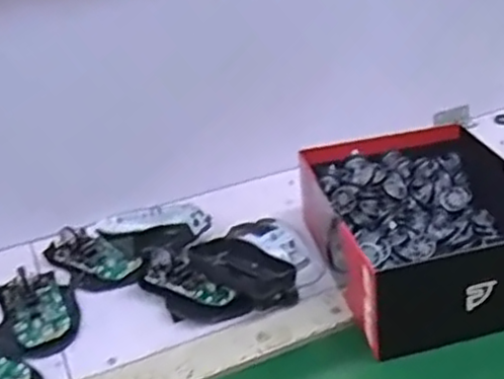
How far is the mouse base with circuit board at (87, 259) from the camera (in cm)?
70.0
